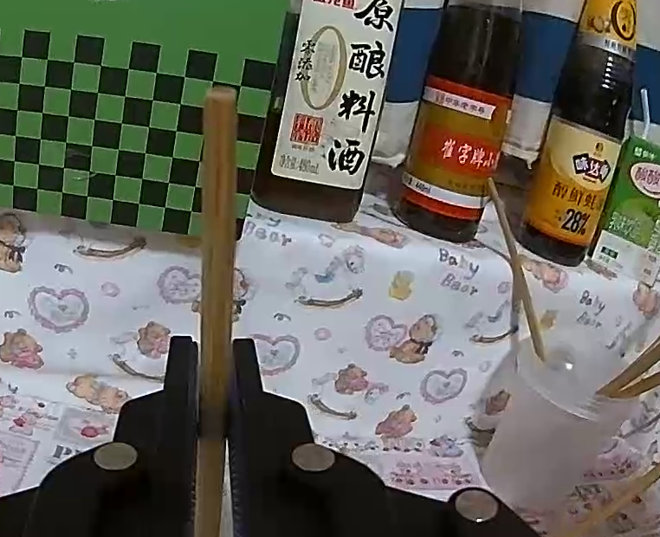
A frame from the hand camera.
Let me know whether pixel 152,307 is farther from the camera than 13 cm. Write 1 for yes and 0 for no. 1
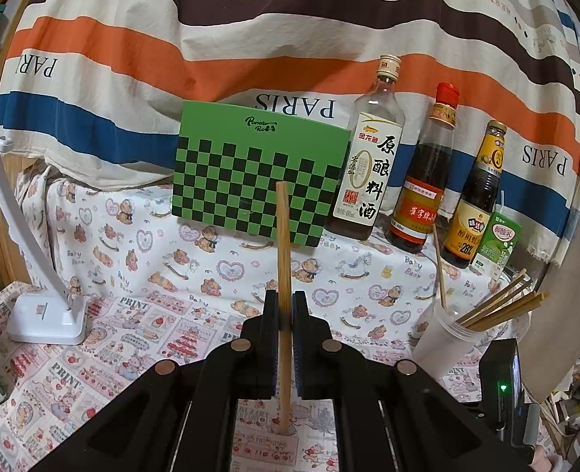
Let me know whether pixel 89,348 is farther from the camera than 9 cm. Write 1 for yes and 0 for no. 1
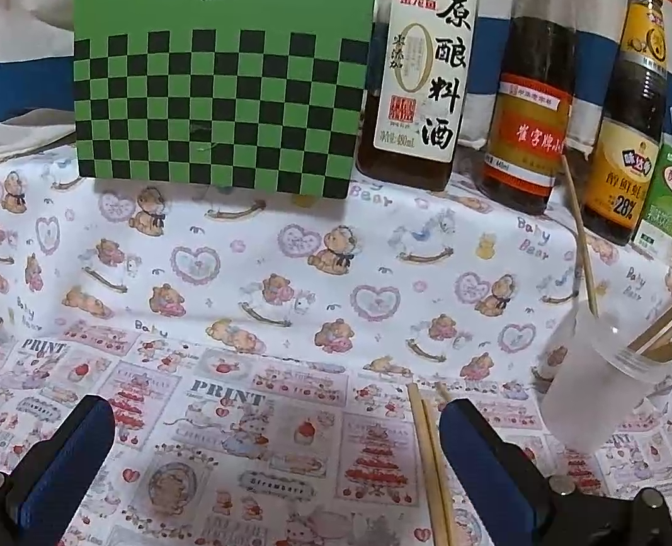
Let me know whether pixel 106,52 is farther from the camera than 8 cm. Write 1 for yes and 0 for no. 1
